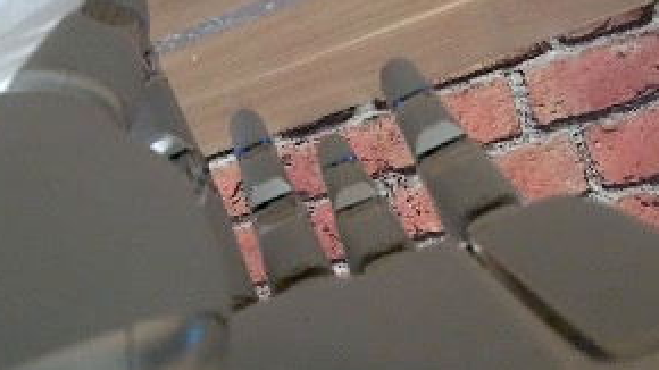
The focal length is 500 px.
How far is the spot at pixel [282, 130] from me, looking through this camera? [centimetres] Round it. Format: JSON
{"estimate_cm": 55}
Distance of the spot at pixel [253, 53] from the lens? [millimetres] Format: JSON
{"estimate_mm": 341}
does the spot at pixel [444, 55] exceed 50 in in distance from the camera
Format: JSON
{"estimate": false}
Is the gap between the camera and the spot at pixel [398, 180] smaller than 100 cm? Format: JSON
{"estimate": true}
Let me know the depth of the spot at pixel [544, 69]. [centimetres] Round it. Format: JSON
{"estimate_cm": 55}
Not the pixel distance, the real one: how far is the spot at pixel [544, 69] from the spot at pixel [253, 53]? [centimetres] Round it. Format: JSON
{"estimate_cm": 34}
